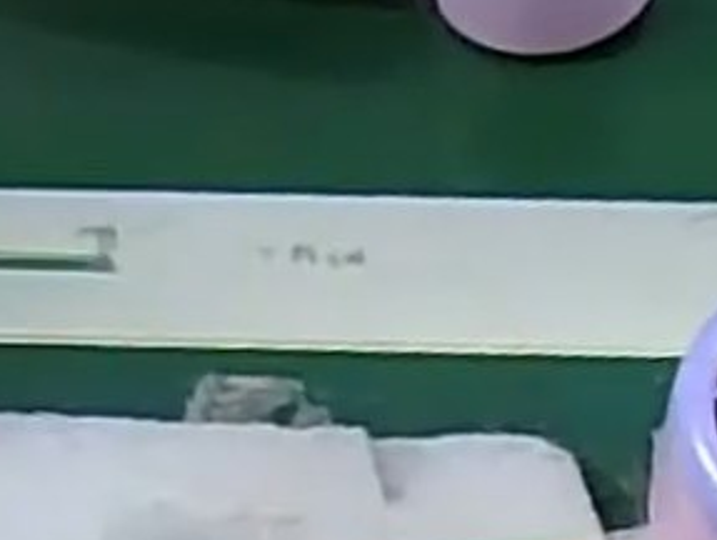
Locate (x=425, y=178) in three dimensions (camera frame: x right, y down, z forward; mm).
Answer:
(36, -49, 936)

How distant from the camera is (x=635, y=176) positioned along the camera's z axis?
3.109 feet

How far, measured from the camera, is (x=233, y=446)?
0.345 metres

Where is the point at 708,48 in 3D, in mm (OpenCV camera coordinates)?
(186, -118, 925)

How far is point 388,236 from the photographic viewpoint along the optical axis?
38.7 centimetres

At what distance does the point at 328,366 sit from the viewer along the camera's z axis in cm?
37.1

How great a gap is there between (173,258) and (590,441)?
10.1 centimetres

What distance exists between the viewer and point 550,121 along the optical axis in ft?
3.108

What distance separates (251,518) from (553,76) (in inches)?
24.77

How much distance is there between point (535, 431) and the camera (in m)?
0.349

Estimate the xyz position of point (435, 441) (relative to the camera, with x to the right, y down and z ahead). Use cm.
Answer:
(1.5, 3.4, 34.6)

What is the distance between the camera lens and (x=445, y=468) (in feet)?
1.118

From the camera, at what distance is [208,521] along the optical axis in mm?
335

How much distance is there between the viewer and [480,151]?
0.955m
